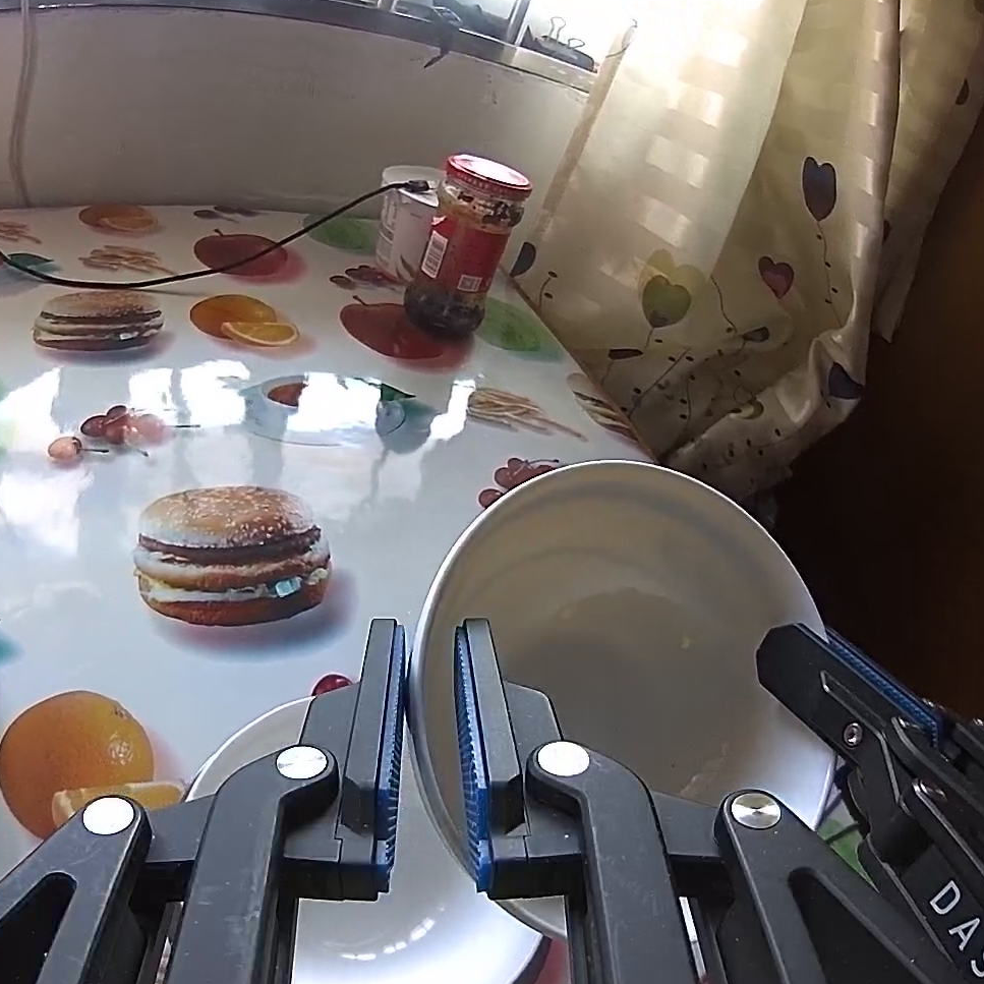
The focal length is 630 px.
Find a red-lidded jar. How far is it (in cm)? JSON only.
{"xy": [479, 194], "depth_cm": 40.8}
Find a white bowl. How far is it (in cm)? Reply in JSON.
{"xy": [627, 589], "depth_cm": 15.8}
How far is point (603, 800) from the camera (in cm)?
6.9
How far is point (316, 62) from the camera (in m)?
0.49
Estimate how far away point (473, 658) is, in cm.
10.4
